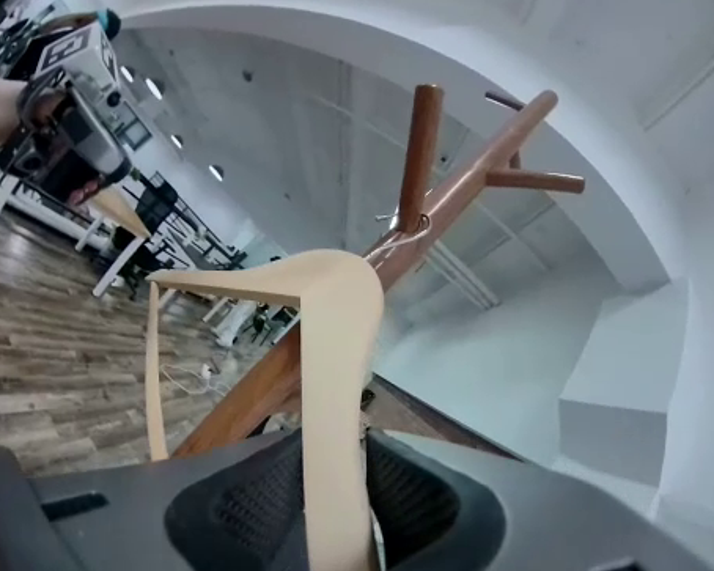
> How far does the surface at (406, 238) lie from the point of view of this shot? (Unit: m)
Looks like 0.179 m.
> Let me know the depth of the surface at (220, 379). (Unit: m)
Looks like 2.357 m.
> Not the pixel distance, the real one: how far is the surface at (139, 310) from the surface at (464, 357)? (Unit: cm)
That's roughly 339.4 cm.
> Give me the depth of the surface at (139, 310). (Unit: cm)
It's 191.6 cm away.
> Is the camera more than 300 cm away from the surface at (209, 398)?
Nope
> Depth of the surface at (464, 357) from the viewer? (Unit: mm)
About 2177 mm.
